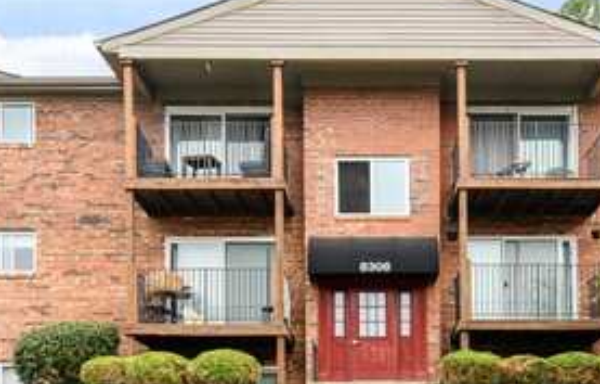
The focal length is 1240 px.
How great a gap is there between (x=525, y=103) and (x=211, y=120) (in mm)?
5954

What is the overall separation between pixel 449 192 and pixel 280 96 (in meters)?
3.70

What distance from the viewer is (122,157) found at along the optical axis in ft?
75.7

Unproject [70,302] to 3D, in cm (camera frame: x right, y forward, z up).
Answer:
(-415, 2264, -201)

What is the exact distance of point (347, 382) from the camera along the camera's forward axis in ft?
71.3

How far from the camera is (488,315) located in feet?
72.1

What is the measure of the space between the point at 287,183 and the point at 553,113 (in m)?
5.25

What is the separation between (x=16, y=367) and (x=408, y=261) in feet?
23.0

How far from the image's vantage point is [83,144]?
2310 cm

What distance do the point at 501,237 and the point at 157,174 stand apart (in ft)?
21.1

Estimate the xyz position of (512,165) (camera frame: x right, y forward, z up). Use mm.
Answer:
(3836, 22184, 471)

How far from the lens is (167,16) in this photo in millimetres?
21625

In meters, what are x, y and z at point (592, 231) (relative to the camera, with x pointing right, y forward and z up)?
(5.43, 22.69, -0.72)

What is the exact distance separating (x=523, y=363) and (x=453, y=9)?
259 inches

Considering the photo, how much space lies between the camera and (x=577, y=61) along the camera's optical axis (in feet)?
70.0

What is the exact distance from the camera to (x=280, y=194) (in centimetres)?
2108

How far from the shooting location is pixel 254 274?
22535mm

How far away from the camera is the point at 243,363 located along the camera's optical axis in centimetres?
1934
